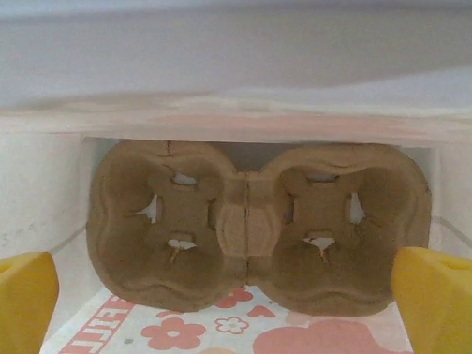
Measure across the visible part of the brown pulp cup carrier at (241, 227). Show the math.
Actual size: about 21.1 cm
Opposite edges: (87, 225), (428, 231)
Size in pixels = sqrt((428 - 87)^2 + (231 - 225)^2) = 341 px
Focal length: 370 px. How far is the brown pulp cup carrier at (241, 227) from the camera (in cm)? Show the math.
Depth = focal length * actual size / size in pixels = 370 * 21.1 / 341 = 22.9 cm
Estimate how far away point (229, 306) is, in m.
0.228
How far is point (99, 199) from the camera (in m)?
0.238
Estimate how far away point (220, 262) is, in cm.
23.3
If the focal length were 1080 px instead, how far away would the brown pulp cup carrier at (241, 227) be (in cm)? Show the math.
Depth = focal length * actual size / size in pixels = 1080 * 21.1 / 341 = 66.8 cm
